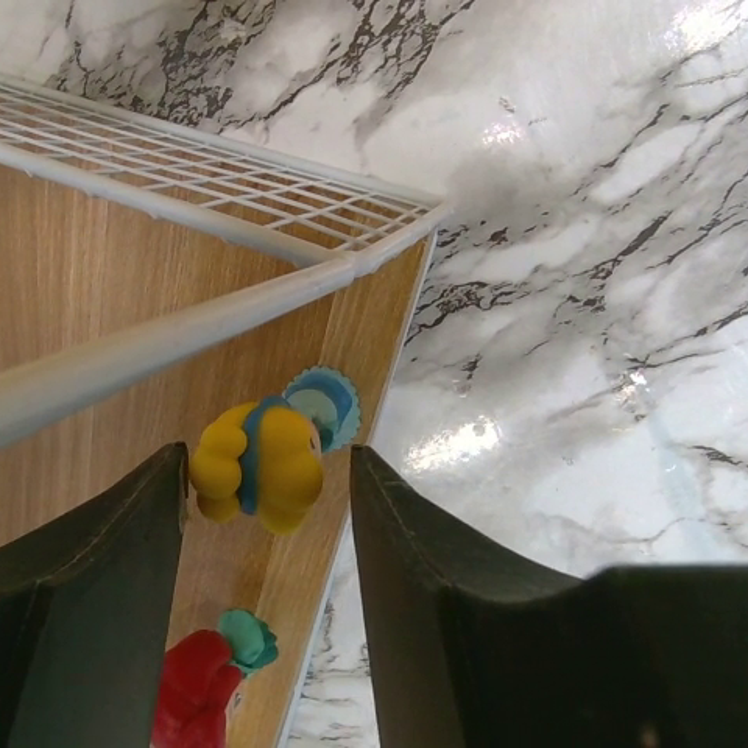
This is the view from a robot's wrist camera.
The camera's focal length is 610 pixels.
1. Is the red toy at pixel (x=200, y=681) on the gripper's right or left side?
left
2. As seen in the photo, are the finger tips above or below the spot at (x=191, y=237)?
Below
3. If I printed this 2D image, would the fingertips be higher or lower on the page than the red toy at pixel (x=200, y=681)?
Higher
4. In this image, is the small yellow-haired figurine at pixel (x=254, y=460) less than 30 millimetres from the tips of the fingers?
Yes
